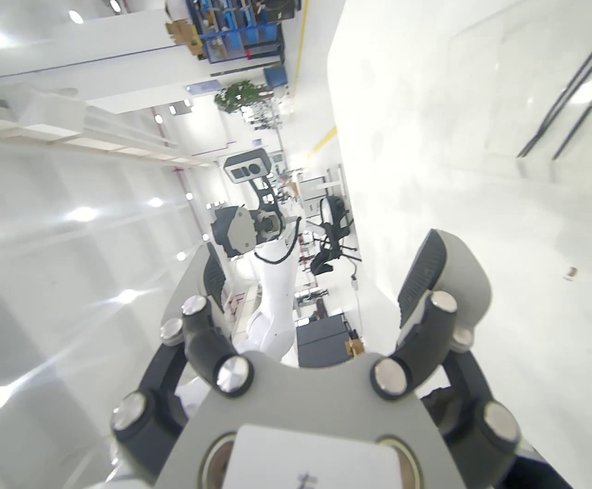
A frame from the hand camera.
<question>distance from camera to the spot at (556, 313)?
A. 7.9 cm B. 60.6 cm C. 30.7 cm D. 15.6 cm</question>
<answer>D.</answer>
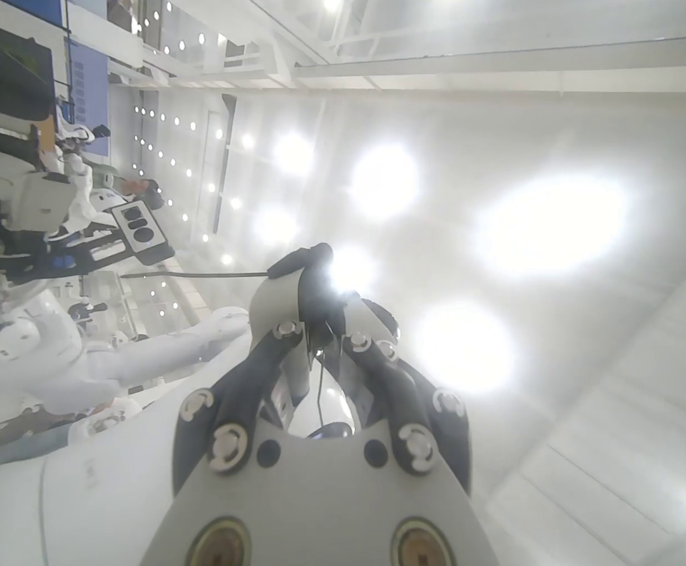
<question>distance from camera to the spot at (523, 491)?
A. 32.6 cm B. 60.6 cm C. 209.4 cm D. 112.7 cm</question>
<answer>C.</answer>
